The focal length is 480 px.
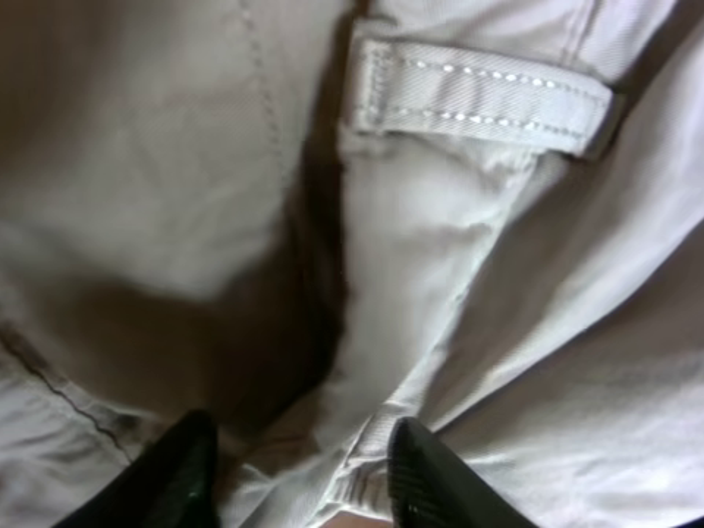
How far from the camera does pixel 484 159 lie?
8.9 cm

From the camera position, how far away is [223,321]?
0.322 feet

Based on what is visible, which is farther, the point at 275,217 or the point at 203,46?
the point at 275,217

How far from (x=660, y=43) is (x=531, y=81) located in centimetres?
2.8

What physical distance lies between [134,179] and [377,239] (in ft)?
0.14

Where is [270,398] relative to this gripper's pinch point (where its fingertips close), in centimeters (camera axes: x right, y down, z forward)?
(-0.8, -0.4, 1.1)

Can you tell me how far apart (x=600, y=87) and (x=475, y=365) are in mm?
60

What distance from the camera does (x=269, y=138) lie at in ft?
0.28

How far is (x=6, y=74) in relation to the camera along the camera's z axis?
65mm

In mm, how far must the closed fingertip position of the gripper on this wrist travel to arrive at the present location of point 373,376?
19

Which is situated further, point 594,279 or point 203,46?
point 594,279

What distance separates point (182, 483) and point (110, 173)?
51 mm

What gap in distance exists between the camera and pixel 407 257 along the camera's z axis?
9.1cm

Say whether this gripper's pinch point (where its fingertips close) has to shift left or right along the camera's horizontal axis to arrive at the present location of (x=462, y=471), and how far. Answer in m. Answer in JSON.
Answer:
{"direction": "right", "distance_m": 0.026}

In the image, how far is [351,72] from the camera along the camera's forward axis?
0.261 feet

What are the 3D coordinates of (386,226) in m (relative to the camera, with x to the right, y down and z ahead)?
(0.006, -0.007, 0.089)

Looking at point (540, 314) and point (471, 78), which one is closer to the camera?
point (471, 78)

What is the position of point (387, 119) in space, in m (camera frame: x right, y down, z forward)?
(0.006, -0.024, 0.082)

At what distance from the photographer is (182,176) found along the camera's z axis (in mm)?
81

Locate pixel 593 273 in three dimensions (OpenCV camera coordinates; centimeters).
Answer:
(4.8, 0.2, 9.9)

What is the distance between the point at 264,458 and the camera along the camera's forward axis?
99 millimetres

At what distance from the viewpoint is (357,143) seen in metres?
0.08

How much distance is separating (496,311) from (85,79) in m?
0.09

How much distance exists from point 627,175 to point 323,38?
2.52 inches
